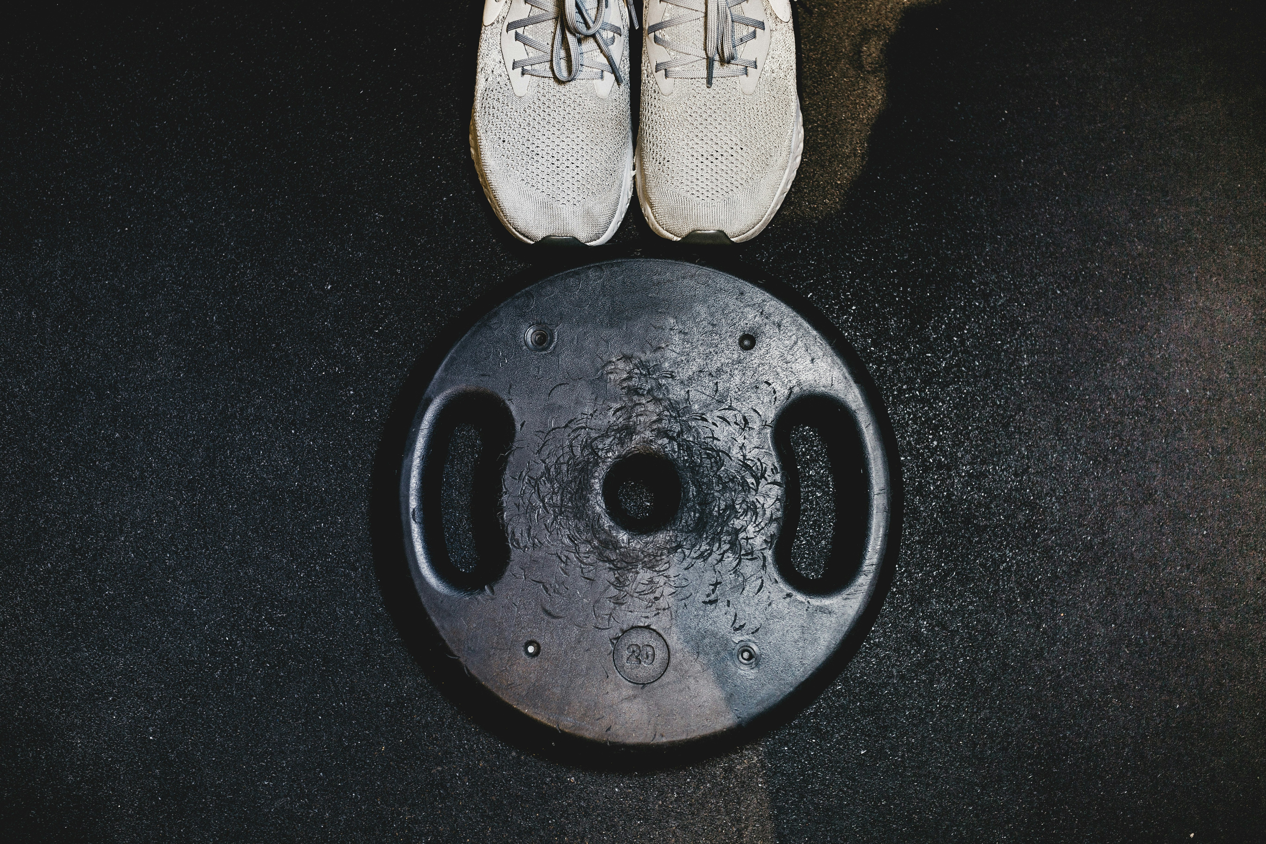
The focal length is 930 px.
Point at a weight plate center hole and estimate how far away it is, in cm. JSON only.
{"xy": [642, 492], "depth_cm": 59.7}
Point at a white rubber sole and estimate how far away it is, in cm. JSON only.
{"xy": [767, 214], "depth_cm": 59.9}
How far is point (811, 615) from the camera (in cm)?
55.5
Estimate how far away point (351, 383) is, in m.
0.631
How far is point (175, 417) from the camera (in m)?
0.634
